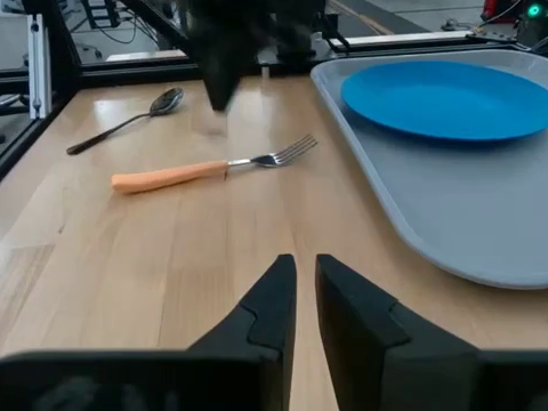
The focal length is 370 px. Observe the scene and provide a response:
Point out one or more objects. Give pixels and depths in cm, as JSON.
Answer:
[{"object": "fork", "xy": [214, 171], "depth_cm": 36.4}]

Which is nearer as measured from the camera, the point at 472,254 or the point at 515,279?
the point at 515,279

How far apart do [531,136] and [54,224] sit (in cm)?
48.1

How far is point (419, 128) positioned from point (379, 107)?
0.213 ft

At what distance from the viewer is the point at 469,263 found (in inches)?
10.22

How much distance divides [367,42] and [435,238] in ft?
1.550

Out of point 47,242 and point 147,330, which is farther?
point 47,242

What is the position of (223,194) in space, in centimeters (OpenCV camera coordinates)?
(-4.6, -1.0, 33.8)

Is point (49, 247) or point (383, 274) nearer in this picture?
point (383, 274)

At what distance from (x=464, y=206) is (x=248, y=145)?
222mm

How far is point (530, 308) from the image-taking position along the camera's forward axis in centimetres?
23.0

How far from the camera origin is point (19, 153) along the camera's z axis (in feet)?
1.367

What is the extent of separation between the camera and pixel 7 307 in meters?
0.245

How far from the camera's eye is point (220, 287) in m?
0.253

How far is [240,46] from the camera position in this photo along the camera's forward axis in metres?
0.323

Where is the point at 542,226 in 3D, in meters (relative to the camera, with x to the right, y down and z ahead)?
(0.209, 0.016, 0.286)

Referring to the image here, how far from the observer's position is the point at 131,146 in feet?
1.363

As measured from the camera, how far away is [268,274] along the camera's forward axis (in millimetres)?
88
